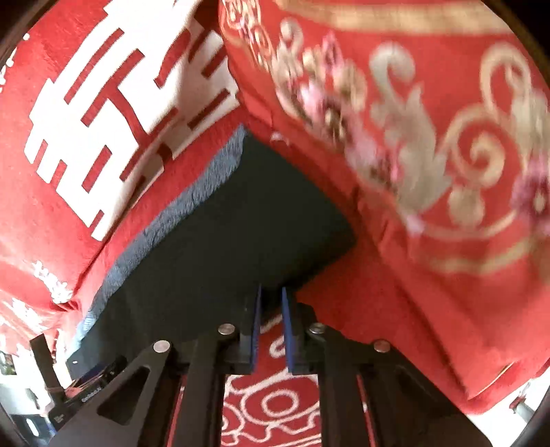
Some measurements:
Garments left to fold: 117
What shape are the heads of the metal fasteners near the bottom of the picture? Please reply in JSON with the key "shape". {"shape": "round"}
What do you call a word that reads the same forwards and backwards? A palindrome
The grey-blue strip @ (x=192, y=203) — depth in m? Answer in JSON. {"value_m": 0.213}
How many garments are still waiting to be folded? 117 garments
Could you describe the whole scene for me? A dark piece of folded fabric with a grey-blue band along one edge lies on bright red cloth. The red cloth around it has ornate pale and gold patterns, including scrolls, flowers and a maze-like design. Two black gripper fingers reach in from the bottom of the view.
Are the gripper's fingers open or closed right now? The gripper is slightly open, with a narrow gap between its two fingertips.
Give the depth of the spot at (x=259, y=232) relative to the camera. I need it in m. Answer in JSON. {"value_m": 0.168}
